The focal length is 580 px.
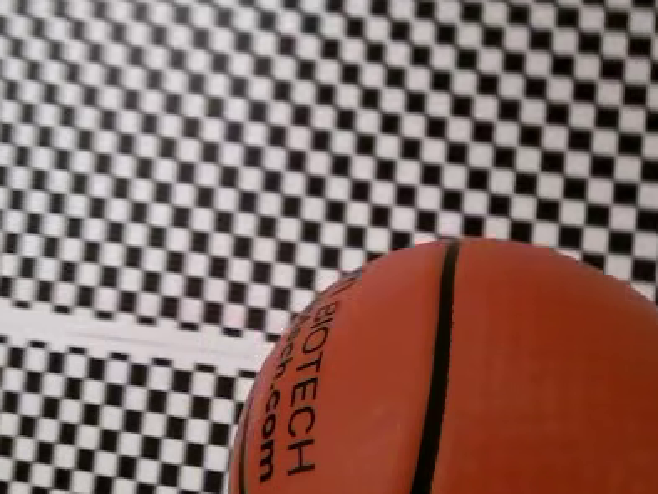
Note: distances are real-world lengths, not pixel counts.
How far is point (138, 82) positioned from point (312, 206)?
0.221 feet

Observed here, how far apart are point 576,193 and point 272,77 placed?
0.317ft

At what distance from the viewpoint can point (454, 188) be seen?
166 mm

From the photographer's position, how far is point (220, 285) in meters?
0.181

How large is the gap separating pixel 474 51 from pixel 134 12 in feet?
0.349

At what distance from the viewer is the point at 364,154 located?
17.1cm

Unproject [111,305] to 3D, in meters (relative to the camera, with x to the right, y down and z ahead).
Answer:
(-0.066, 0.018, 0.188)

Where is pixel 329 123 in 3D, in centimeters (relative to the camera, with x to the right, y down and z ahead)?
(0.0, -3.7, 17.3)

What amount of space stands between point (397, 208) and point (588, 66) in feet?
0.225

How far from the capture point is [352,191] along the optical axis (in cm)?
17.2

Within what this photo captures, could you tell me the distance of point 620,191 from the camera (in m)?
0.157

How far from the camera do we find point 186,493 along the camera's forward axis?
0.186m

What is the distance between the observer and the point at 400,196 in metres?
0.169

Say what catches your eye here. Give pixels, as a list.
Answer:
- basketball (498, 447)

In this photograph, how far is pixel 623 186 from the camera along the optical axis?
0.157 m
